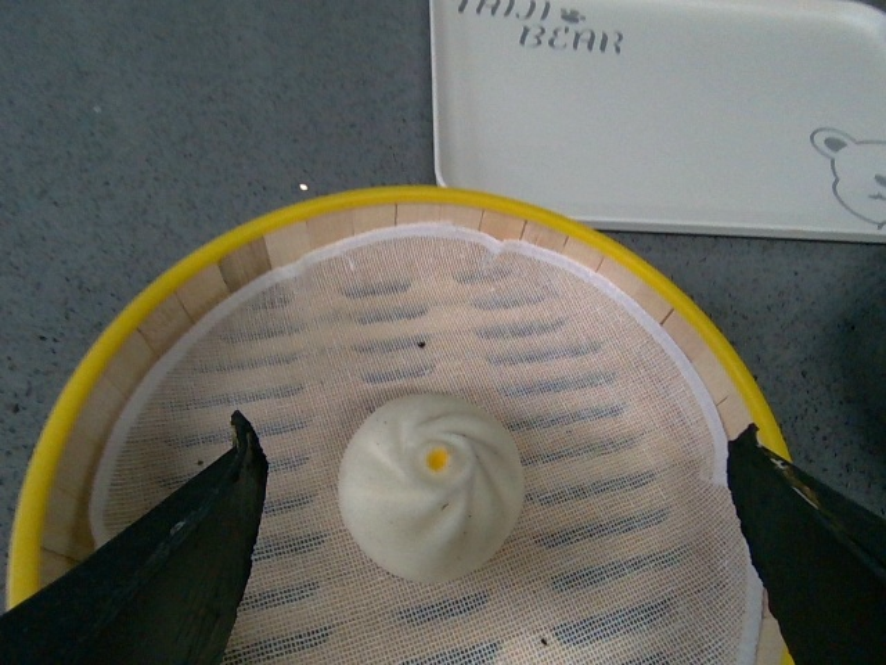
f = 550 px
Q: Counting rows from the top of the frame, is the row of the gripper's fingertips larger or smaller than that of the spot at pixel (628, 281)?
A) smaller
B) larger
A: B
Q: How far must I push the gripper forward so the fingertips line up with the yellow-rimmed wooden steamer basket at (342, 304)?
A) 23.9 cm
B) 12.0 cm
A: B
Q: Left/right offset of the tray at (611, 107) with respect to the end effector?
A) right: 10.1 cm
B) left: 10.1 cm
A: A
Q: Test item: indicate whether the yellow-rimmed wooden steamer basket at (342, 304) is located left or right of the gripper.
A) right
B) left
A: B
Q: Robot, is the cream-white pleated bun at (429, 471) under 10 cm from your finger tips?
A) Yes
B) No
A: A
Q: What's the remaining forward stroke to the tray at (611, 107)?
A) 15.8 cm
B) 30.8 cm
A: B
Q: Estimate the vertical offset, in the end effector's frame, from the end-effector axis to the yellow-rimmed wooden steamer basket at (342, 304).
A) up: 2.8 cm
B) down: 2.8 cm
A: B
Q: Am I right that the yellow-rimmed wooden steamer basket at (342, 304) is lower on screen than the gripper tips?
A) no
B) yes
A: A
